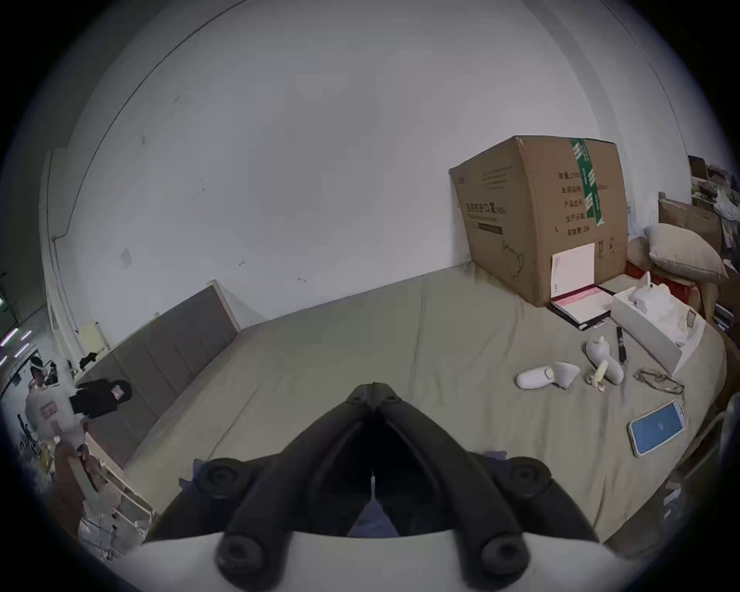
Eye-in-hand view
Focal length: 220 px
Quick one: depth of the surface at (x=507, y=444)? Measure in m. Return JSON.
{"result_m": 0.255}
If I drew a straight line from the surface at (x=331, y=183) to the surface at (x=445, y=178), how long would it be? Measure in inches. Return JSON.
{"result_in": 22.5}
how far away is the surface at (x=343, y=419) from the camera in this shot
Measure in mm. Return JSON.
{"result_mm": 78}
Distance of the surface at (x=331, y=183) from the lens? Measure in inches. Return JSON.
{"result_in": 38.9}
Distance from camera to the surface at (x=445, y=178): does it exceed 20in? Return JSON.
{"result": true}
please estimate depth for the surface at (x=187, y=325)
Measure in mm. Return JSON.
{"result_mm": 884}
